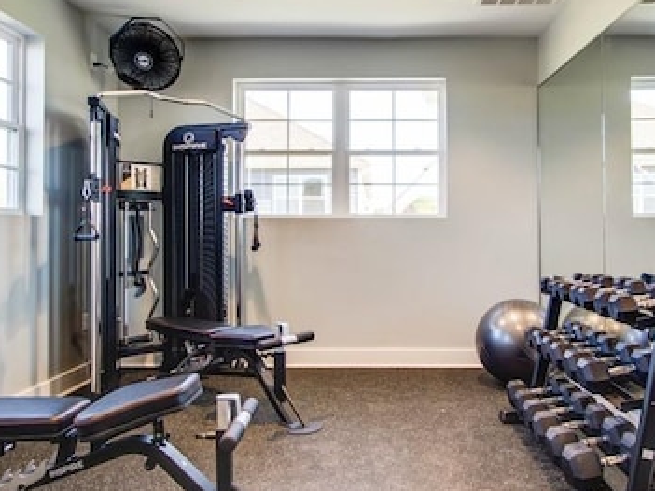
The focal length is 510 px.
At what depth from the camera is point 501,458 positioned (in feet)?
8.03

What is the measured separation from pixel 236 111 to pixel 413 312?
2.36 metres

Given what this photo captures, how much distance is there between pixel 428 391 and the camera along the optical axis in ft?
12.1

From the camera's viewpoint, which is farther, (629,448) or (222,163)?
(222,163)

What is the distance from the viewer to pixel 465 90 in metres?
4.51

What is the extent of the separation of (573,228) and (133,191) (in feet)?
10.9

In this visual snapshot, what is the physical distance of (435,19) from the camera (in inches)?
163

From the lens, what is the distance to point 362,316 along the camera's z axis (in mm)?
4482

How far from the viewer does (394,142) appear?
4.64 meters

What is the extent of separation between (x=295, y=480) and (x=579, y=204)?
281 centimetres

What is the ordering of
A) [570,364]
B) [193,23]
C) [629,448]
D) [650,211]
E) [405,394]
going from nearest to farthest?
[629,448], [570,364], [650,211], [405,394], [193,23]

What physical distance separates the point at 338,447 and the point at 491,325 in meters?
1.59

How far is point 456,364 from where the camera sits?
4.34 m

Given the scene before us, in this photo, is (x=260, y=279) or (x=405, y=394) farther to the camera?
(x=260, y=279)

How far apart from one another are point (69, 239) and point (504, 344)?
3.27 metres

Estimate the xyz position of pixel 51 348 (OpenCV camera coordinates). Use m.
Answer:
(-1.92, 0.73, 3.69)

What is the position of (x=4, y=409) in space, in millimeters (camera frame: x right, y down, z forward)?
(-1101, 569, 1805)

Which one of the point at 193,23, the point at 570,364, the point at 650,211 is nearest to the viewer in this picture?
the point at 570,364

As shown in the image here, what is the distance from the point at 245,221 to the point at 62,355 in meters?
1.74

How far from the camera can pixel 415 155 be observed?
4611 mm

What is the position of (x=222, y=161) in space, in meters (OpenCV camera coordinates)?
(-0.79, -0.64, 4.09)

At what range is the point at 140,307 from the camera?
451 cm

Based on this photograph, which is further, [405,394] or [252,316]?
[252,316]
